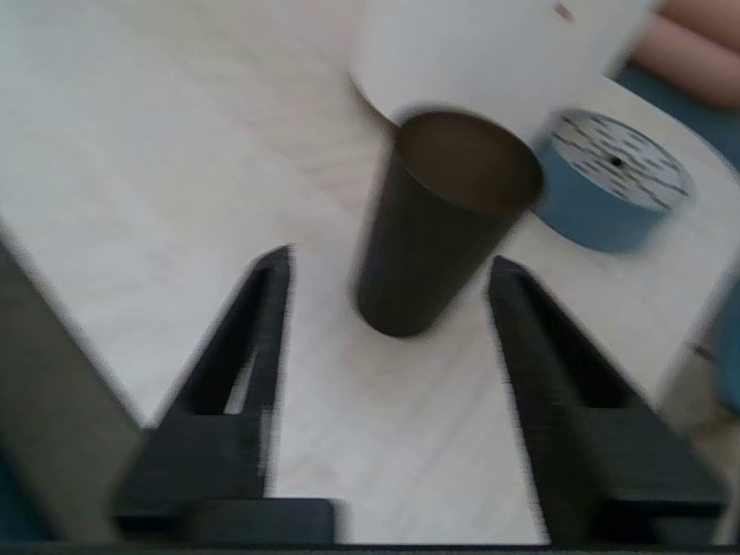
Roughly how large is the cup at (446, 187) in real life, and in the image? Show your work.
Real size ≈ 12.8 cm
Edges: (355, 298), (497, 126)
Apparent size = √((497 − 355)² + (298 − 126)²) = 223 px
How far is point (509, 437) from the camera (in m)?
0.29
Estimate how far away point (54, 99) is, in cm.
40.8
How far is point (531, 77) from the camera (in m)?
0.37
